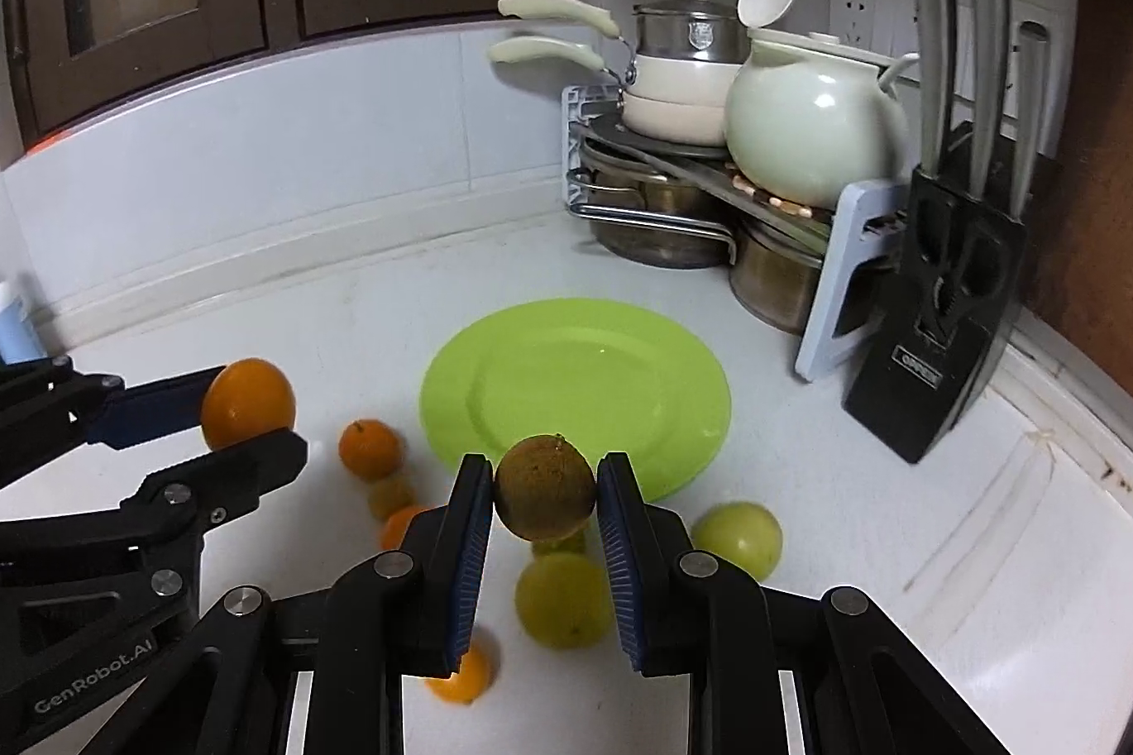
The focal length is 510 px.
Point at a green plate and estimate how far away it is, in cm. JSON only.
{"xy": [620, 358], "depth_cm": 40.6}
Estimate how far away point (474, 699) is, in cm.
18.9
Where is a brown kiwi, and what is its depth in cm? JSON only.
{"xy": [546, 486], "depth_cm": 11.3}
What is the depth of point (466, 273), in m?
0.538
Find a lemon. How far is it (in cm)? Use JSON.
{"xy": [564, 599], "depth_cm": 20.6}
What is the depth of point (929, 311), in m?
0.268
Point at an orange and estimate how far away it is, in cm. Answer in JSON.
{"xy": [248, 403], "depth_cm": 13.2}
